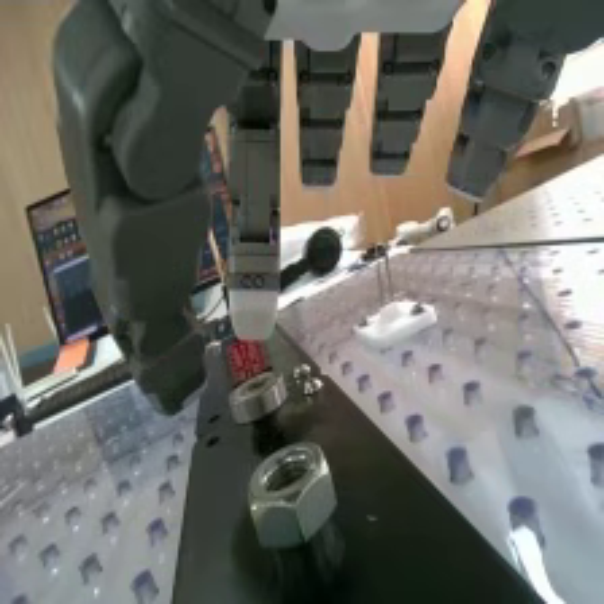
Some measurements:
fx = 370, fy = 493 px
**Question:** Along the viewing direction, how far away is the large hex nut at x=292, y=494?
**Answer:** Approx. 76 millimetres

**Question:** How broad is the large hex nut at x=292, y=494?
**Answer:** Approx. 18 millimetres

